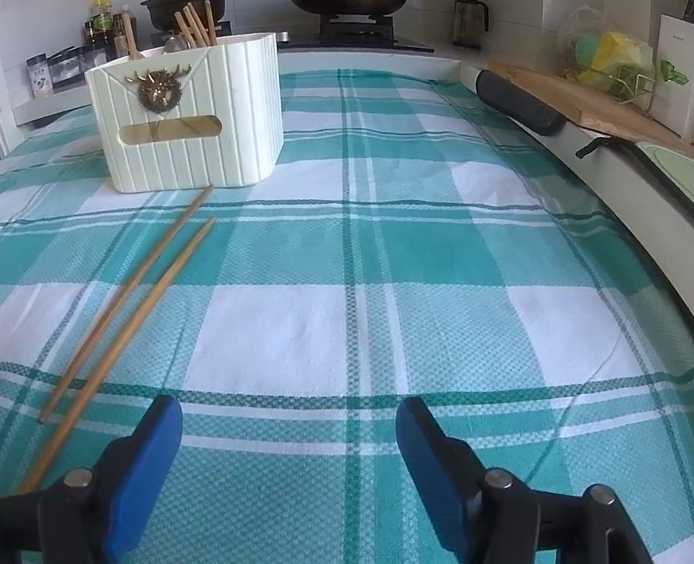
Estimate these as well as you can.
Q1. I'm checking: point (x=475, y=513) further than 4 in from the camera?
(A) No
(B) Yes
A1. (A)

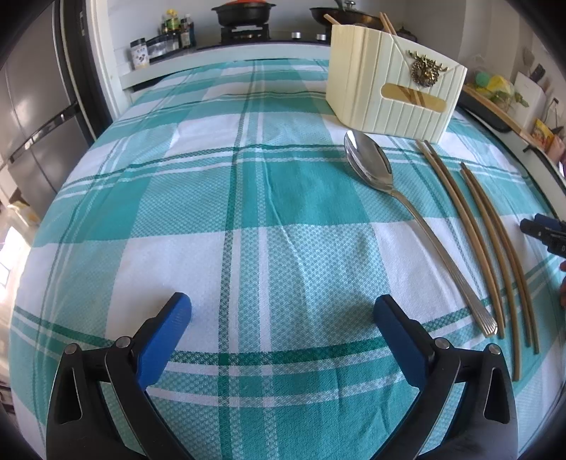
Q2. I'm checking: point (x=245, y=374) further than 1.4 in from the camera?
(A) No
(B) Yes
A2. (B)

